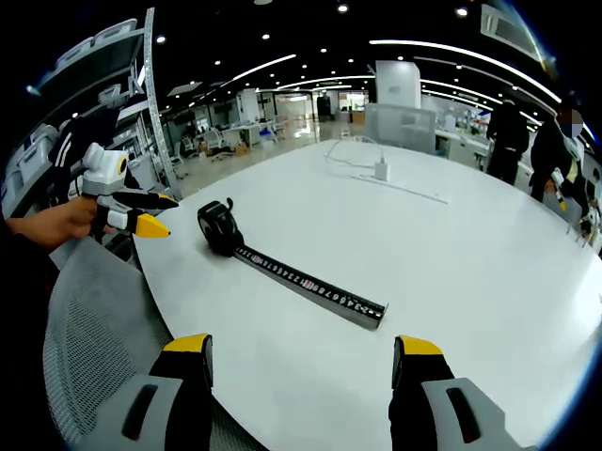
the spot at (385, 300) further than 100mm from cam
yes
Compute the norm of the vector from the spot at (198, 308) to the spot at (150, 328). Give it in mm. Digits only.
99
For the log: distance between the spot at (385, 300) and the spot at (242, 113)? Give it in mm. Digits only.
5983
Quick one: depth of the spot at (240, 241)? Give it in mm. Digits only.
324
